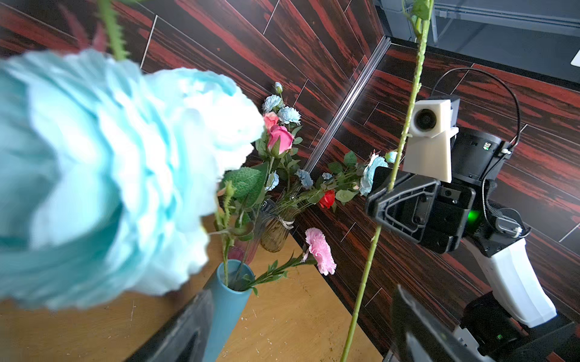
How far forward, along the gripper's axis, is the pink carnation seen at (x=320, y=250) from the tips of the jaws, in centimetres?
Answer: 17 cm or so.
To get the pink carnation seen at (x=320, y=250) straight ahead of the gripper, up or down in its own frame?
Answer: Move the gripper down.
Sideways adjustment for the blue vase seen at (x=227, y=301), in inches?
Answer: I'd say 4 in left.
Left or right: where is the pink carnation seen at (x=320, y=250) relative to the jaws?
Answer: Confirmed: right.
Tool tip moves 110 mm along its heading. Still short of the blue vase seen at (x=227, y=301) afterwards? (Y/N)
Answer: Y
